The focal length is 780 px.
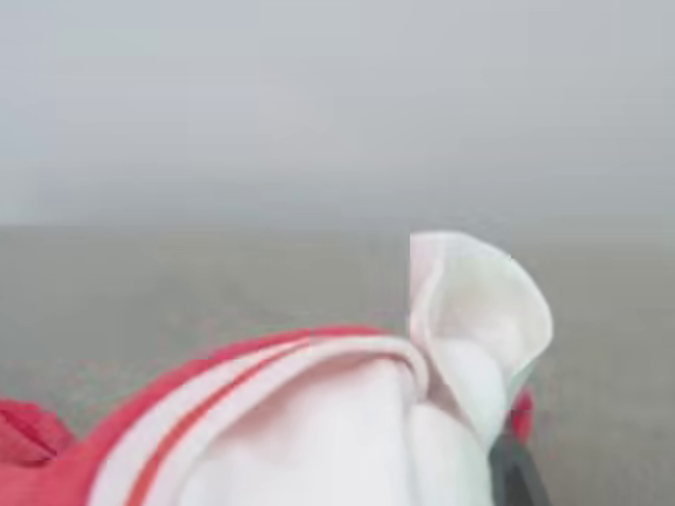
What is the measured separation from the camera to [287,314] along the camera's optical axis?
0.42 meters

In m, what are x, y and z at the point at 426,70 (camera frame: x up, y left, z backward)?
(0.133, -0.066, -0.579)

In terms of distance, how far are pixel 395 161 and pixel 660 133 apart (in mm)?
212

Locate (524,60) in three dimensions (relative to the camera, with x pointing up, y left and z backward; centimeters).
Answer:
(13.4, -13.0, -54.3)

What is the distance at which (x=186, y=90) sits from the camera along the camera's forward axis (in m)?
0.68

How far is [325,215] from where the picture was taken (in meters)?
0.65

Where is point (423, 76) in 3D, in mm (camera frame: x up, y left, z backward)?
(129, -64, -584)

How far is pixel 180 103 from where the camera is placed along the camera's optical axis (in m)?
0.69

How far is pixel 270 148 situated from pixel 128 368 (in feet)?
0.99

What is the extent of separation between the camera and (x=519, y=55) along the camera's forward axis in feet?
1.77

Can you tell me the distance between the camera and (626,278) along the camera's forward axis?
37.5cm

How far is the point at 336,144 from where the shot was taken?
662 millimetres

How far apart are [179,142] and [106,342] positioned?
307 millimetres

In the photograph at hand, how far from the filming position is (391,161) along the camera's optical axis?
2.137ft

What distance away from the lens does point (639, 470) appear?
11.47 inches
